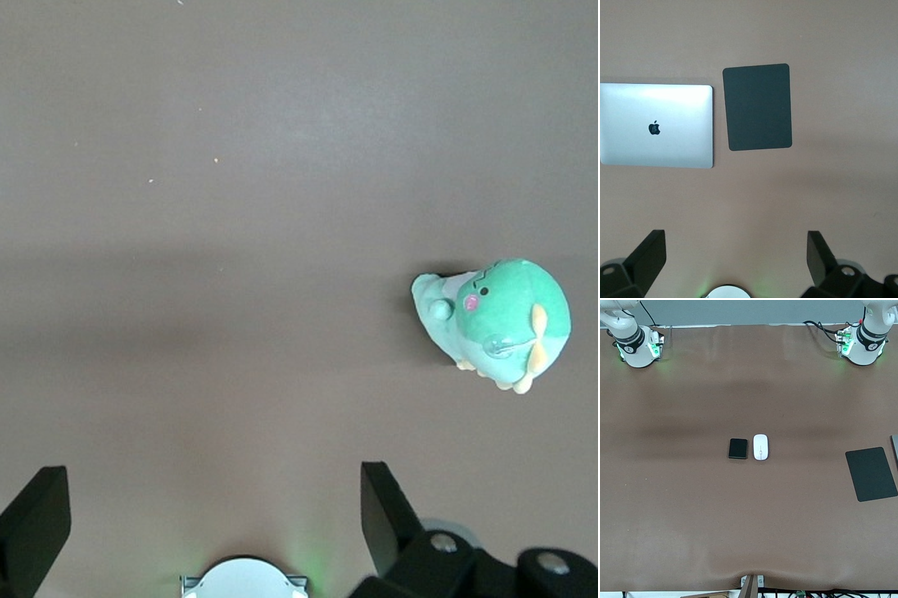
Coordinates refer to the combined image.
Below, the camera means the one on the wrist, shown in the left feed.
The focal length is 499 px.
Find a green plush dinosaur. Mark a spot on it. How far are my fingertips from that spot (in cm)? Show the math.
Where the fingertips would meet: pixel (215, 472), depth ~ 16.4 cm
Green plush dinosaur: pixel (496, 319), depth ~ 47.2 cm
Forward = object depth - fingertip depth = 47.2 - 16.4 = 30.8 cm
Right of the fingertips ~ 24.8 cm
Down from the fingertips ~ -3.4 cm
Distance = sqrt(forward**2 + right**2 + down**2) = sqrt(30.8**2 + 24.8**2 + (-3.4)**2) = 39.7 cm
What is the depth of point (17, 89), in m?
0.58
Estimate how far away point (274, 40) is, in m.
0.57
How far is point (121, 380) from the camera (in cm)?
66.6
